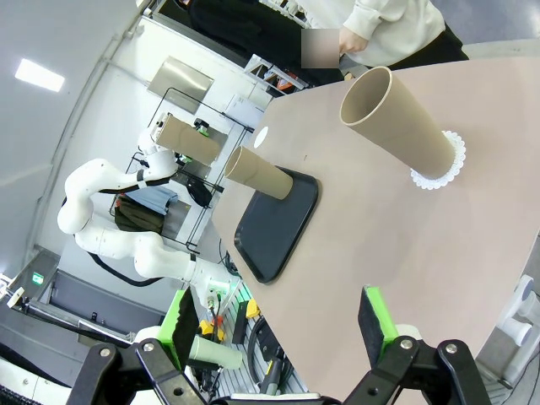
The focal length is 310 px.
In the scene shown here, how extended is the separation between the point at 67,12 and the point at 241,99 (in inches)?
107.17

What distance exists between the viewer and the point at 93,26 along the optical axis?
2.689m

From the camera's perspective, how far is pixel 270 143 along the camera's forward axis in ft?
3.407

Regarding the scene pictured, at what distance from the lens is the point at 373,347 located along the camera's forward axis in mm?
116

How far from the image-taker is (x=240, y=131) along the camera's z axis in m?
4.546

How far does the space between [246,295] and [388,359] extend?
99.6 cm

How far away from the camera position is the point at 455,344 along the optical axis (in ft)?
0.311

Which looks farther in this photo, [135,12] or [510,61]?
[135,12]

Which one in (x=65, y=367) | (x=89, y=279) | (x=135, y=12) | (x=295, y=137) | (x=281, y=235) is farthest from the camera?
(x=89, y=279)

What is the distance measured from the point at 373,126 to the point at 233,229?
74.3 cm

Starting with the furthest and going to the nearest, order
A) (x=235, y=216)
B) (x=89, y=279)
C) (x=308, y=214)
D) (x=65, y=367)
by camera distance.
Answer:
(x=89, y=279)
(x=65, y=367)
(x=235, y=216)
(x=308, y=214)

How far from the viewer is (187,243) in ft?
15.383

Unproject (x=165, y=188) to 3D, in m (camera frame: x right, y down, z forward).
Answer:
(-1.562, -0.343, 4.345)

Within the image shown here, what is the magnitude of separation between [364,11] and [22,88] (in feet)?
9.828

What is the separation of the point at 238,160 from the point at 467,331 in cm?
55.9

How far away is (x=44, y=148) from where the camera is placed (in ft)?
9.979

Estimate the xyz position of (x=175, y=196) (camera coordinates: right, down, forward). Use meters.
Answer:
(-1.432, -0.234, 4.447)

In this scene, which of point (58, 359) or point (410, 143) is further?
point (58, 359)

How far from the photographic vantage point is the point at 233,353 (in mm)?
893

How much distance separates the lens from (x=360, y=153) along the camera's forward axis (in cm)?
56.8

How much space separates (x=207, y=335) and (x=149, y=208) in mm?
3526

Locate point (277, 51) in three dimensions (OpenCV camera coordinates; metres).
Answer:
(0.048, -1.306, 2.253)

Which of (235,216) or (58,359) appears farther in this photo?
(58,359)
